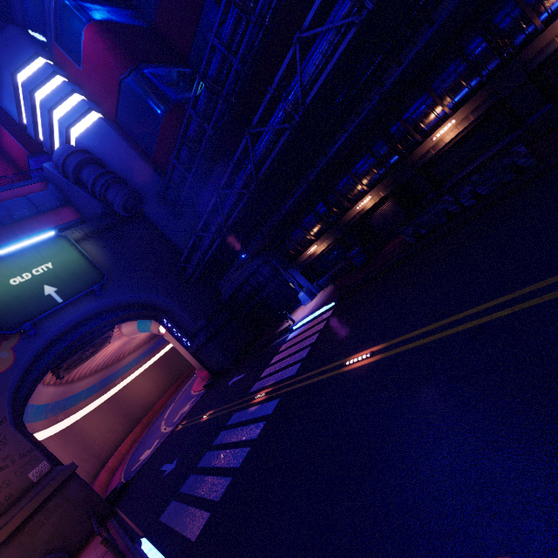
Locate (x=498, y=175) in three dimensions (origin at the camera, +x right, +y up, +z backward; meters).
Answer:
(8.27, 3.90, -10.52)

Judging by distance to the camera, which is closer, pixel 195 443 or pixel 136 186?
pixel 195 443

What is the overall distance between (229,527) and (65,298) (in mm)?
21301

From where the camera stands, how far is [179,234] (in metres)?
29.0

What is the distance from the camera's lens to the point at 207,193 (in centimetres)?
2691

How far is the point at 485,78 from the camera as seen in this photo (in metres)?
11.6

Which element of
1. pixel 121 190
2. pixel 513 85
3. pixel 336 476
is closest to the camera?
pixel 336 476

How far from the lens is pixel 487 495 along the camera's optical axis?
3523mm

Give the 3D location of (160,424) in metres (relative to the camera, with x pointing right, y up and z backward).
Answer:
(-14.83, -18.23, -35.03)

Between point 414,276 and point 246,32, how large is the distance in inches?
727

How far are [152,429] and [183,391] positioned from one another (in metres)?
8.20

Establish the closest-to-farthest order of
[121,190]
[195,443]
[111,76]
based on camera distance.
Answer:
[195,443]
[121,190]
[111,76]

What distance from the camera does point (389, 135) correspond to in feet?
46.9

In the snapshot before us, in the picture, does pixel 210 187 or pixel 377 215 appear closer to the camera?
pixel 377 215

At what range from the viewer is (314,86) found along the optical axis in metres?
13.4

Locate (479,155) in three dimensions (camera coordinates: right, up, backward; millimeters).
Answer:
(9527, 5849, -13227)

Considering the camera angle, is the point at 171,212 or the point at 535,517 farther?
the point at 171,212

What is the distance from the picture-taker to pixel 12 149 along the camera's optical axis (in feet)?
109

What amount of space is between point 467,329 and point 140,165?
3195 cm

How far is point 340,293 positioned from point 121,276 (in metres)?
19.7

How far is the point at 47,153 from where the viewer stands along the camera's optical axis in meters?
32.3

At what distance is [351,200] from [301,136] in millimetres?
4809

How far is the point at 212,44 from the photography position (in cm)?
1809
